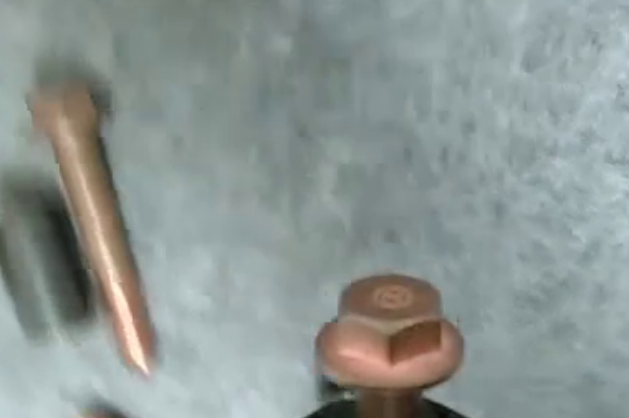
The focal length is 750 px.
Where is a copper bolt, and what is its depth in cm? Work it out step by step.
Location: (63, 113)
Edges: (55, 89), (155, 351)
Size in the image = √((155 − 55)² + (351 − 89)²) = 280 px
Physical size ≈ 6.9 cm
Distance = focal length × physical size ÷ size in the image = 750 × 6.9 ÷ 280 = 18.5 cm
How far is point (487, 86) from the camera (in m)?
0.177
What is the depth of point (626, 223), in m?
0.186
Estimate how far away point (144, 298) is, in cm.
19.8
